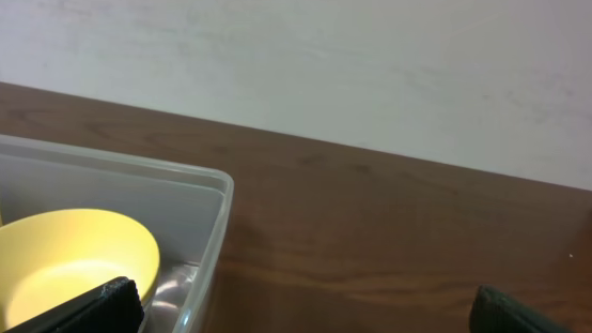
side shift to align with the container at 52,176:
left: 20.0 cm
